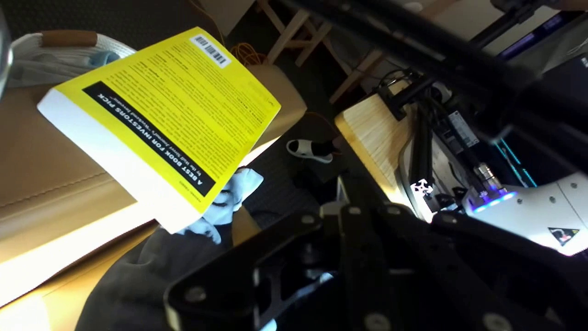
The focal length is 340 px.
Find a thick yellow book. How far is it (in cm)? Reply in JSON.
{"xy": [179, 119], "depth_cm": 29.8}
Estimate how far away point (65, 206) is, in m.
0.24
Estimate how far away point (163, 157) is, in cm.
26.5
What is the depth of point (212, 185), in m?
0.29
